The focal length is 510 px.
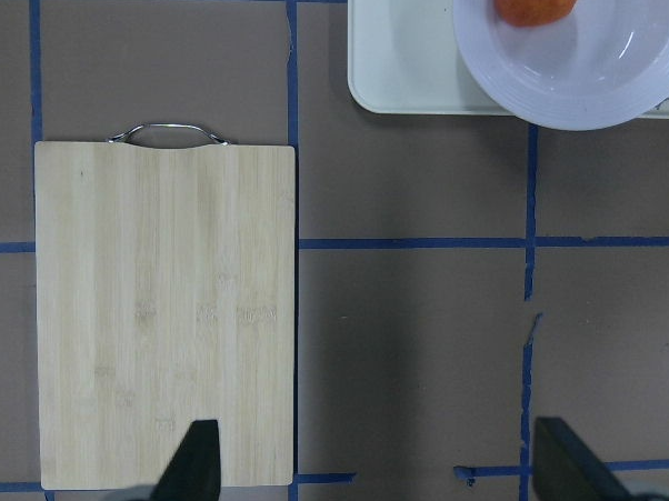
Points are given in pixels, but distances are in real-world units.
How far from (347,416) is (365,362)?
0.06 meters

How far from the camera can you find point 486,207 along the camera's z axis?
51.9 centimetres

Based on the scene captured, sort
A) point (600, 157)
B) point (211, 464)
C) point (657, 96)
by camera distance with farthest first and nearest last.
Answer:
point (600, 157), point (657, 96), point (211, 464)

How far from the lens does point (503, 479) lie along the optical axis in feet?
1.77

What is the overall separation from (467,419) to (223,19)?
466mm

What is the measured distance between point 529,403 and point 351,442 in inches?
7.41

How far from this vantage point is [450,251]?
520 mm

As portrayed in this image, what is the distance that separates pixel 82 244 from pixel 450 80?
38.7 centimetres

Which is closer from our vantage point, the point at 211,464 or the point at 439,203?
the point at 211,464

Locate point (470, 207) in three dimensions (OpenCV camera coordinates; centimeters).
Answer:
(13.7, -4.4, 51.8)

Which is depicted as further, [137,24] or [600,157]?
[600,157]

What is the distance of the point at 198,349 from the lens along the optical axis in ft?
1.62

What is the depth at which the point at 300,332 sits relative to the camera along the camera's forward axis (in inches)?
20.27

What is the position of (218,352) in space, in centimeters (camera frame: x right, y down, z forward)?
(-11.2, 9.8, 49.6)

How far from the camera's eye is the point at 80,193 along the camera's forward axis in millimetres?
477

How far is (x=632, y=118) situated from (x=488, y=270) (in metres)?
0.19

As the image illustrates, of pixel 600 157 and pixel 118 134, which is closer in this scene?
pixel 118 134

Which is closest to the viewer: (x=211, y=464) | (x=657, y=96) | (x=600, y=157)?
(x=211, y=464)

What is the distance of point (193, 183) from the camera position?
483 mm

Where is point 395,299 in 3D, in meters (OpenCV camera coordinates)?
(0.061, 0.049, 0.519)

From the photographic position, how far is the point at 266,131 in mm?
498

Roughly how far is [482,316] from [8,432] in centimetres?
48.2

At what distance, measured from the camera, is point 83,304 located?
0.48 metres
